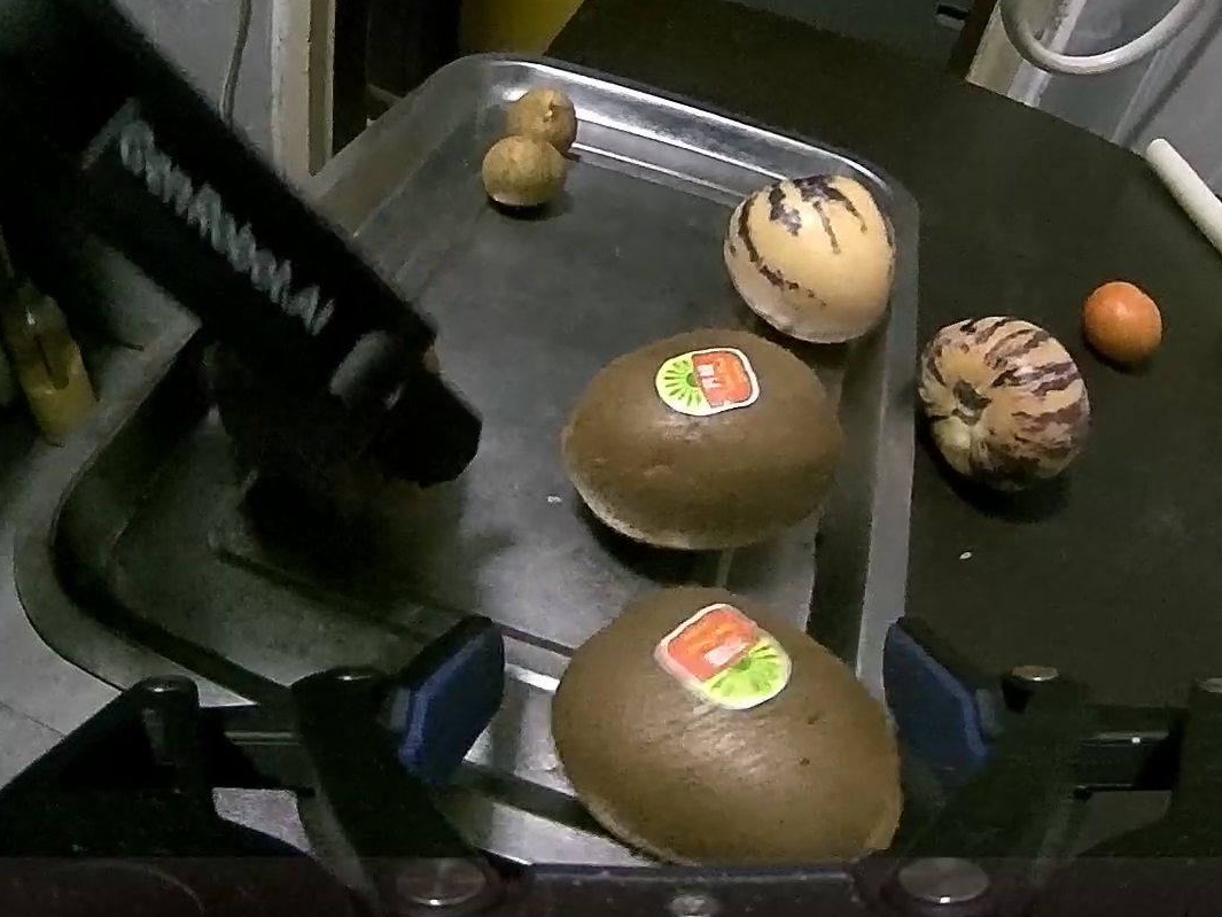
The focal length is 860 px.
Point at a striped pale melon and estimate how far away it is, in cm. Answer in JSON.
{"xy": [811, 257], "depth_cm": 25.1}
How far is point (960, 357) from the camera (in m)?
0.238
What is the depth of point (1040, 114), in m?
0.507
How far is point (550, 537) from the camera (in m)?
0.212
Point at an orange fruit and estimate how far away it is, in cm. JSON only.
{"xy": [1123, 320], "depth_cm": 31.2}
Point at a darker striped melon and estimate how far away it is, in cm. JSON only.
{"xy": [1006, 401], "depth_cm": 22.8}
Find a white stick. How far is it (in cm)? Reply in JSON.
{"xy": [1201, 200], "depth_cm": 45.6}
